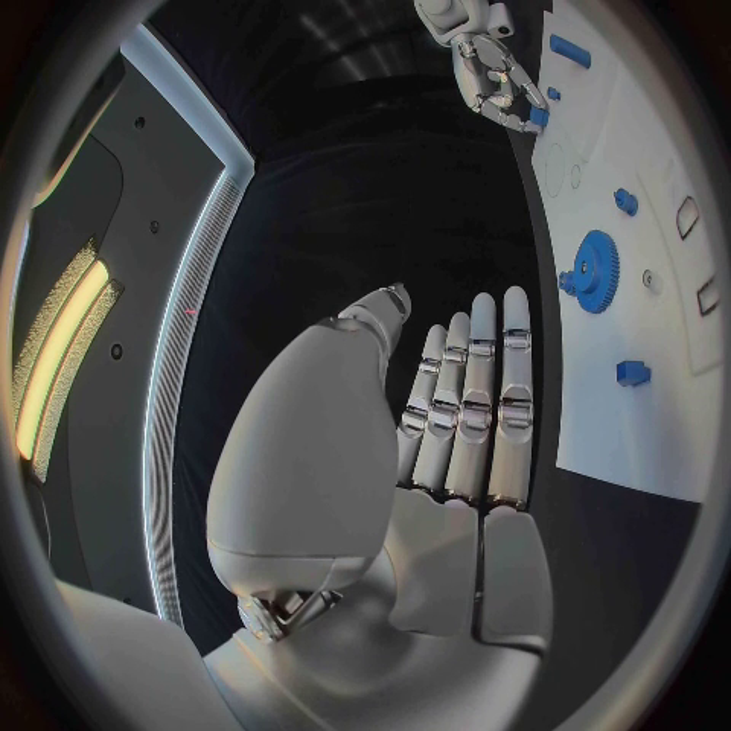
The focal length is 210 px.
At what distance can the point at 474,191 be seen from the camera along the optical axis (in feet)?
2.021

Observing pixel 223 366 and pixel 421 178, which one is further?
pixel 223 366

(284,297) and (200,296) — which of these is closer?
(284,297)

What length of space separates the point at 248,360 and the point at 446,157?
1142mm

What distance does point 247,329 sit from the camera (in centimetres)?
88.9

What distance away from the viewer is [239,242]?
3.624ft

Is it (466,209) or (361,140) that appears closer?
(466,209)

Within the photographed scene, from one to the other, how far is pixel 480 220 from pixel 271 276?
0.909 metres

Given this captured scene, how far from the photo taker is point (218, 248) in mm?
1235

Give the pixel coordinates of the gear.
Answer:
[591, 274]

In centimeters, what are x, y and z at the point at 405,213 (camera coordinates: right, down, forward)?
(13.9, -45.9, 69.9)

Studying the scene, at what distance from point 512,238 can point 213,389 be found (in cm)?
143.3

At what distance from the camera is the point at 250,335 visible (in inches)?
34.34

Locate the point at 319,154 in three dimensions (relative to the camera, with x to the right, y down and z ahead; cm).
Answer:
(-30.9, -103.9, 100.0)

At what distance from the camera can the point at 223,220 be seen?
1238mm

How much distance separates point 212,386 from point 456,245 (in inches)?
49.16

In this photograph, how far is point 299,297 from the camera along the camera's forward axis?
31.46 inches

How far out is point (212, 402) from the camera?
2.966ft
